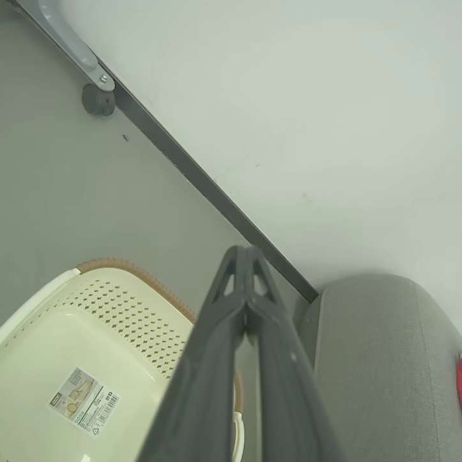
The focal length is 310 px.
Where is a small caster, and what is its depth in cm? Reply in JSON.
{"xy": [99, 100], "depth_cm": 60.3}
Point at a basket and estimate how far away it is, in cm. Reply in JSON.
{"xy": [64, 384], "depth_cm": 43.1}
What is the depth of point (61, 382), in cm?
42.9
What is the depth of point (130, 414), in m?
0.480
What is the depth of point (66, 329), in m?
0.452
